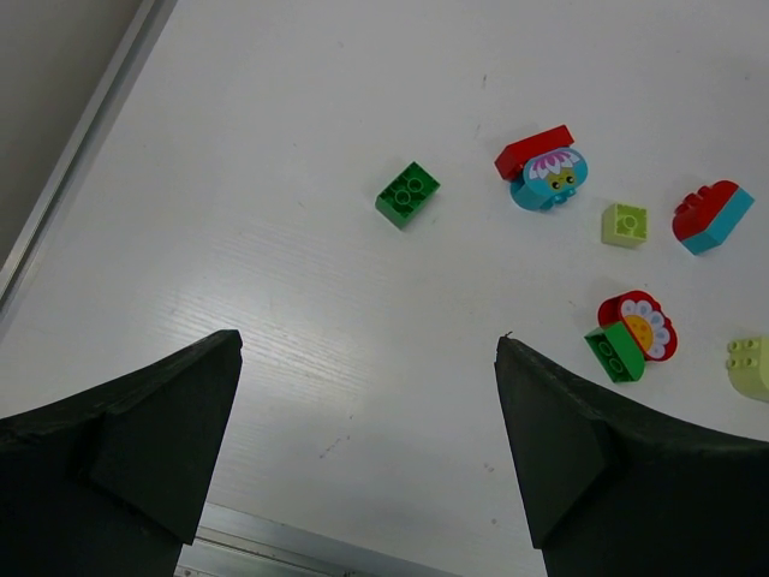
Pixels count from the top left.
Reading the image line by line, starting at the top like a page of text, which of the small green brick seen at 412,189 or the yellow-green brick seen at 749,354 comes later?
The yellow-green brick

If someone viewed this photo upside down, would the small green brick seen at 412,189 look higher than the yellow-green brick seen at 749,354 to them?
No

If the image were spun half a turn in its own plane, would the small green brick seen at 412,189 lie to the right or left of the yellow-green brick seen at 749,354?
Right

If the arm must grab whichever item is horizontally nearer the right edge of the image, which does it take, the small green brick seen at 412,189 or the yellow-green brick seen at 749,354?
The yellow-green brick

